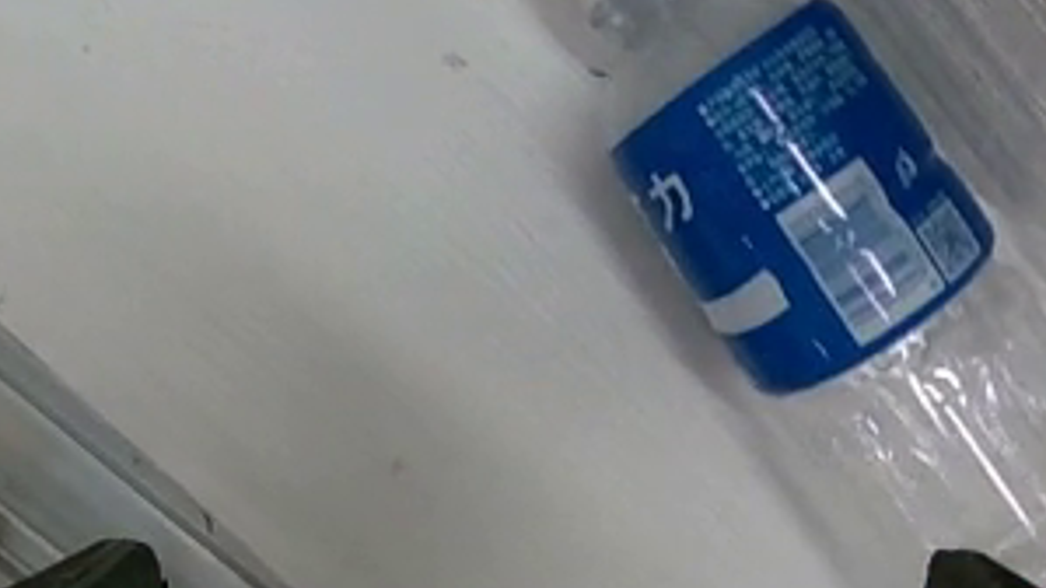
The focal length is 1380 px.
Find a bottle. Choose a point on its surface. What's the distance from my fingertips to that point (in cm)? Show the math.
Where the fingertips would meet: pixel (532, 577), depth ≈ 14.9 cm
Bottle: pixel (925, 418), depth ≈ 30.7 cm
Ahead = object depth - fingertip depth = 30.7 - 14.9 = 15.8 cm
Right of the fingertips ≈ 8.2 cm
Down from the fingertips ≈ -1.8 cm
Total distance = √(ahead² + right² + down²) = √(15.8² + 8.2² + (-1.8)²) = 17.9 cm
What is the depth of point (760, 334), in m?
0.299
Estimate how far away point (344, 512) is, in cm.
36.8
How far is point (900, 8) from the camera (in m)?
0.292
